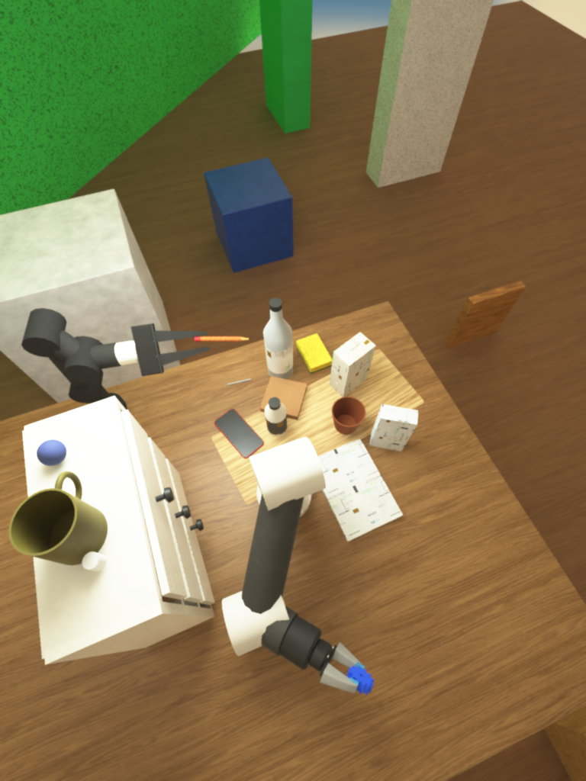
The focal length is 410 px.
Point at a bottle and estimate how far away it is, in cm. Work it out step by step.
Pixel: (278, 342)
Endpoints: (264, 339), (291, 337)
Span in the image = sqrt((291 - 264)**2 + (339 - 337)**2) = 27 px
True span ~ 7.1 cm
Distance = focal length * true span / span in the image = 410 * 7.1 / 27 = 107.8 cm
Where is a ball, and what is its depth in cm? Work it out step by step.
Pixel: (51, 452)
Endpoints: (51, 439), (51, 465)
Span in the image = 465 - 439 = 26 px
True span ~ 4.1 cm
Distance = focal length * true span / span in the image = 410 * 4.1 / 26 = 64.7 cm
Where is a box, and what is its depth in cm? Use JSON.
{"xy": [351, 364], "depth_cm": 103.9}
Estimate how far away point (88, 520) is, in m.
0.564
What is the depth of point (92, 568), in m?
0.572
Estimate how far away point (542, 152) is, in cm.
325.0
